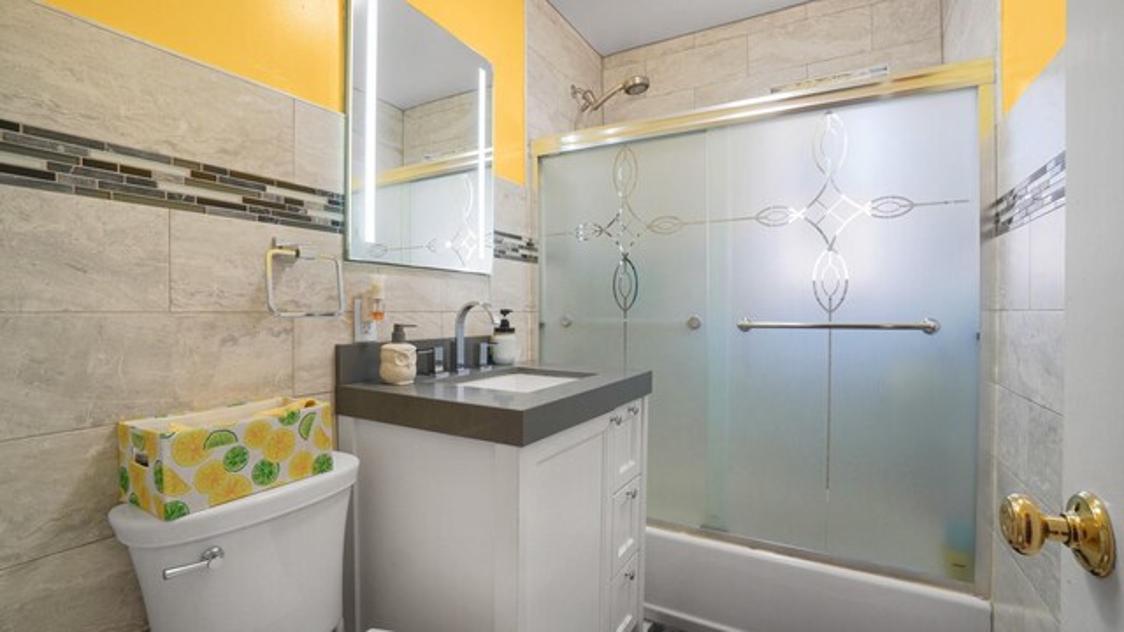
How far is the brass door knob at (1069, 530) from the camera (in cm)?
40.5
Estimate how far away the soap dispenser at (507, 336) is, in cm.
175.4
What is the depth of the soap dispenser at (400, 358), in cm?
130.7
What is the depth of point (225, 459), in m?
0.873
